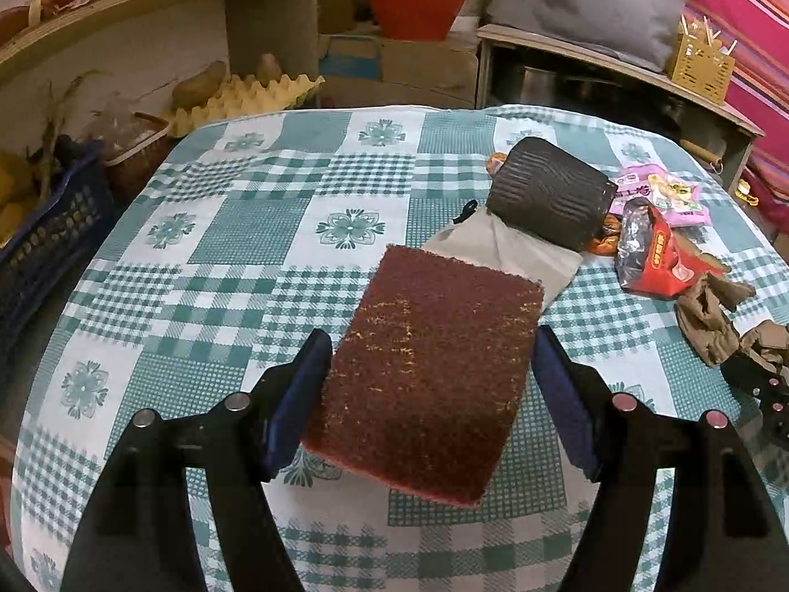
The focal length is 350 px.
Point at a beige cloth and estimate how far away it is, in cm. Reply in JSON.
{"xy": [480, 241], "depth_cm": 20.1}
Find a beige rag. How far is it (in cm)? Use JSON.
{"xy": [705, 325], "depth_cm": 17.4}
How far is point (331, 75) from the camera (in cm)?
68.6
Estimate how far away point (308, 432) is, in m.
0.090
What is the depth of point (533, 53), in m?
0.770
